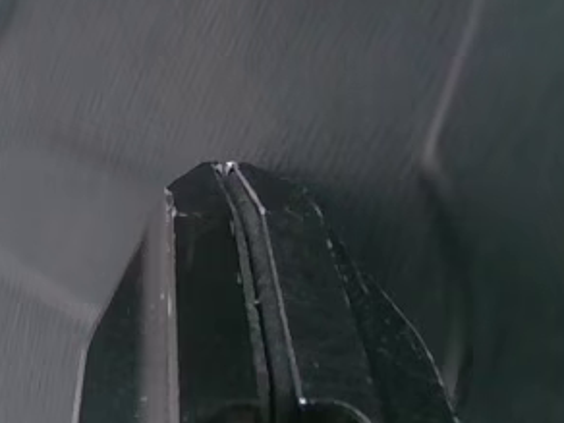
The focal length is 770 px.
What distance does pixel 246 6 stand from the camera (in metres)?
0.106

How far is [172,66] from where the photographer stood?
0.362ft

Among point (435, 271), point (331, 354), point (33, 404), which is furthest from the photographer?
point (33, 404)

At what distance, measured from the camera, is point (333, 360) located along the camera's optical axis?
0.065m

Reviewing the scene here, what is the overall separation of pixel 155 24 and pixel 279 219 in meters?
0.045

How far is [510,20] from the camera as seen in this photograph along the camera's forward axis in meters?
0.095

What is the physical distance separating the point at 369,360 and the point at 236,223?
0.023m

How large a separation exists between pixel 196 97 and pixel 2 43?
0.042 meters

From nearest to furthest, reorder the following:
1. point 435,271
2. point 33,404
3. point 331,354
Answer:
point 331,354, point 435,271, point 33,404

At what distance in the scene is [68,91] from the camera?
0.388 ft

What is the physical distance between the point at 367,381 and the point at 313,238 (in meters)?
0.020

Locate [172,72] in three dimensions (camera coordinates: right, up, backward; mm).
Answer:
(-16, 21, -110)

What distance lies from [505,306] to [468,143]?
0.76 inches

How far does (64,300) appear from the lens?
0.112 meters

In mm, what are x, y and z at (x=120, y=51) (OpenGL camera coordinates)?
(-25, 25, -115)

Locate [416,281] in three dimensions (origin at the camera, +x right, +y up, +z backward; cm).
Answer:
(1.5, -0.8, -9.3)

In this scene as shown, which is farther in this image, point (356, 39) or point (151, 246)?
point (356, 39)

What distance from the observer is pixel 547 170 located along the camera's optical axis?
9.3cm

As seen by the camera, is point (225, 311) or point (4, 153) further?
point (4, 153)

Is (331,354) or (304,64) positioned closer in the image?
(331,354)

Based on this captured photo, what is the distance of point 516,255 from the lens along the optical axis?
0.092 metres

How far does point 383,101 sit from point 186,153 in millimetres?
28

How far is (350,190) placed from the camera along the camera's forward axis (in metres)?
0.098
